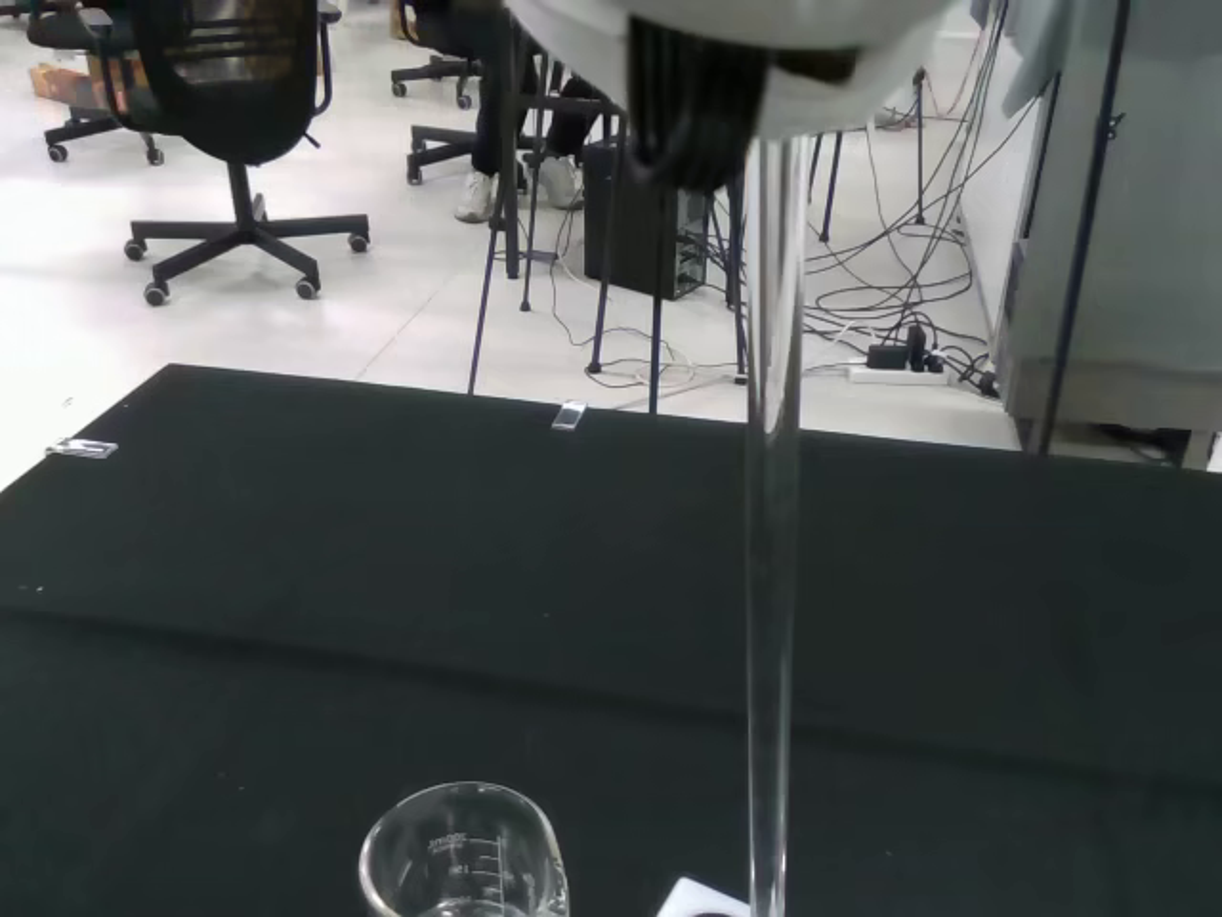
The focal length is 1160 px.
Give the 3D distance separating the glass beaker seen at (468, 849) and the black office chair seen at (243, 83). 103.8 in
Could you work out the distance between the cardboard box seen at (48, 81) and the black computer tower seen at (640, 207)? 114.0 in
